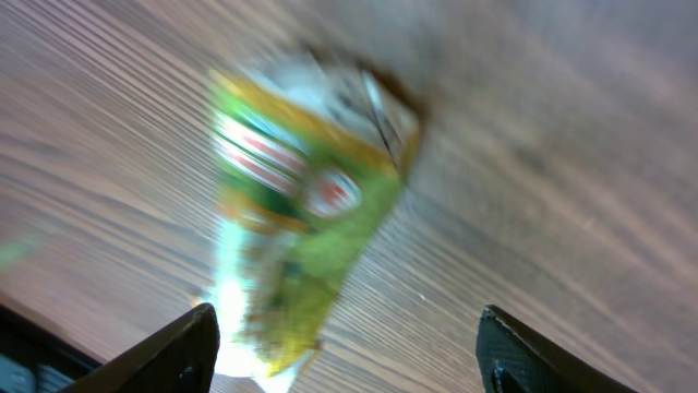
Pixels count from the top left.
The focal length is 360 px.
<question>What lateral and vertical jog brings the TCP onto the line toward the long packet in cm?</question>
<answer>Centering the claw on the long packet means moving it 0.9 cm left and 4.4 cm up.</answer>
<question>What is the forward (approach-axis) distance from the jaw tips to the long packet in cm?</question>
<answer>The forward distance from the fingertips along the gripper's pointing direction to the long packet is 3.1 cm.</answer>
